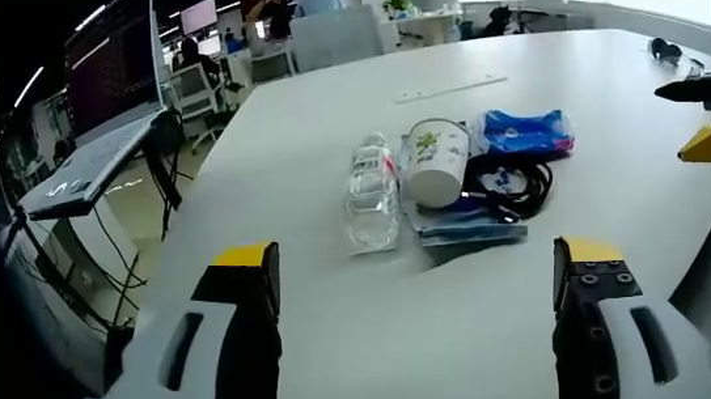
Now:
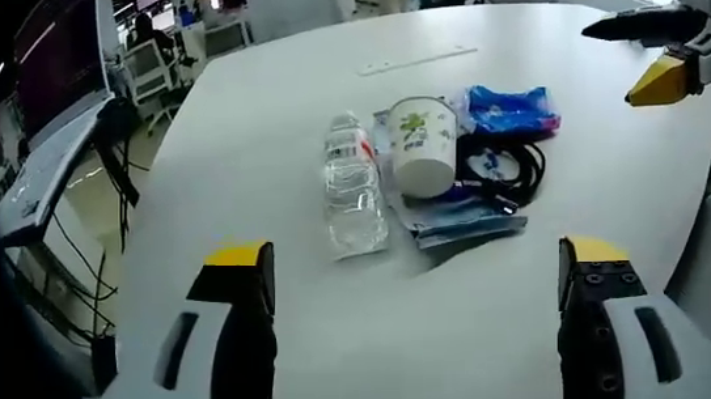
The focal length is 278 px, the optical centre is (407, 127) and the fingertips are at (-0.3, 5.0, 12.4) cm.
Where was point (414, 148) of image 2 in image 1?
[424, 161]
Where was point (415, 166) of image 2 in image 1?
[424, 177]
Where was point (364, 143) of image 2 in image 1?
[387, 159]
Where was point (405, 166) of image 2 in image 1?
[415, 177]
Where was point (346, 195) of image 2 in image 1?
[366, 201]
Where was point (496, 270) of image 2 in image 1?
[494, 271]
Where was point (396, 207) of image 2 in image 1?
[409, 214]
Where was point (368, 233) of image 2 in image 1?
[381, 233]
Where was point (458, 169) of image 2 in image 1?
[467, 182]
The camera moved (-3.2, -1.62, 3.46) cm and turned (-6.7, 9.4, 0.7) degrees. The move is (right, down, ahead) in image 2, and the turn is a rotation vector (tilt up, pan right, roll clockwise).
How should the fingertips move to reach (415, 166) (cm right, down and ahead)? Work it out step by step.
In image 1: (424, 177)
Lens distortion: small
Without the rotation = (424, 177) rotated by (6.7, -9.4, -0.7) degrees = (379, 144)
Parallax in x = 379 - 415 = -36 px
Pixels from centre = 379 - 407 = -28 px
Depth = (focal length * move right - pixels from centre * move ahead) / parallax = (278 * (-3.2) - (-28) * 3.46) / (-36) = (-889.6 - (-96.88)) / (-36) = -792.72 / (-36) = 22.0 cm
Right of the camera = (x - centre x) * depth / focal length = (415 - 407) * 22.0 / 278 = 0.6 cm
Down from the camera = (y - centre y) * depth / focal length = (166 - 127) * 22.0 / 278 = 3.1 cm
Offset = (right, down, depth) - fingertips = (0.6, 3.1, 22.0) - (-0.3, 5.0, 12.4) = (0.9, -1.9, 9.6) cm
If I closed now, would that point be between the fingertips? no
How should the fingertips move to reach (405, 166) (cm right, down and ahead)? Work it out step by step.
In image 1: (415, 177)
Lens distortion: small
Without the rotation = (415, 177) rotated by (6.7, -9.4, -0.7) degrees = (370, 144)
Parallax in x = 370 - 405 = -35 px
Pixels from centre = 370 - 407 = -37 px
Depth = (focal length * move right - pixels from centre * move ahead) / parallax = (278 * (-3.2) - (-37) * 3.46) / (-35) = (-889.6 - (-128.02)) / (-35) = -761.58 / (-35) = 21.8 cm
Right of the camera = (x - centre x) * depth / focal length = (405 - 407) * 21.8 / 278 = -0.2 cm
Down from the camera = (y - centre y) * depth / focal length = (166 - 127) * 21.8 / 278 = 3.1 cm
Offset = (right, down, depth) - fingertips = (-0.2, 3.1, 21.8) - (-0.3, 5.0, 12.4) = (0.1, -1.9, 9.4) cm
If I closed now, would that point be between the fingertips? no
